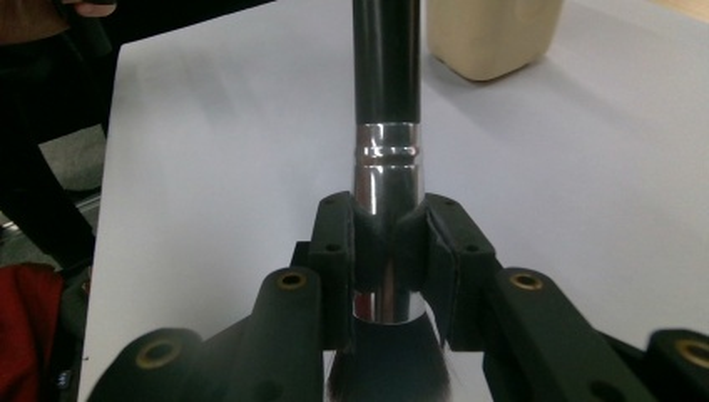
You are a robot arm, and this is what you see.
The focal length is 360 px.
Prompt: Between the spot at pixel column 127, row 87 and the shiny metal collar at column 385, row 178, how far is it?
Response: About 41 cm apart.

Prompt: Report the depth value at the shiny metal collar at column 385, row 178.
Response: The camera is 7 cm from the shiny metal collar at column 385, row 178.

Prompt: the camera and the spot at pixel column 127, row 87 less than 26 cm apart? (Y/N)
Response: N

